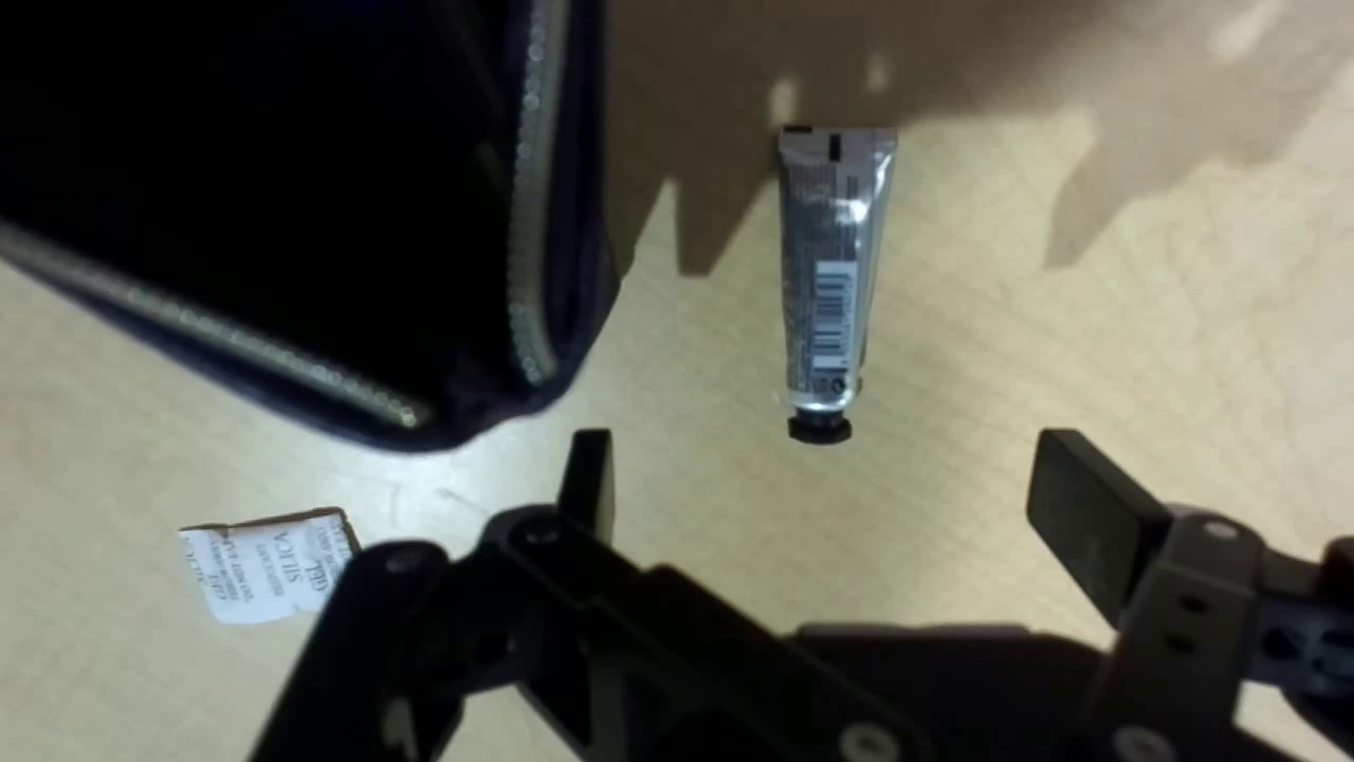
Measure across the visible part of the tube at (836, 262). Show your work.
Real span ≈ 8.1 cm
Edge pixels: (836, 128), (836, 440)
Span in pixels = 440 - 128 = 312 px
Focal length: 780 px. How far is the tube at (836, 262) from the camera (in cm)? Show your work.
Depth = focal length × real span / span in pixels = 780 × 8.1 / 312 = 20.2 cm
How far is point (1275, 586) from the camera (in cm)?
11.0
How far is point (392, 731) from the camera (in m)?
0.08
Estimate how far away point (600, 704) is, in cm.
9.7
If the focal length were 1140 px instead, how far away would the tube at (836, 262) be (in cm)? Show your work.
Depth = focal length × real span / span in pixels = 1140 × 8.1 / 312 = 29.6 cm
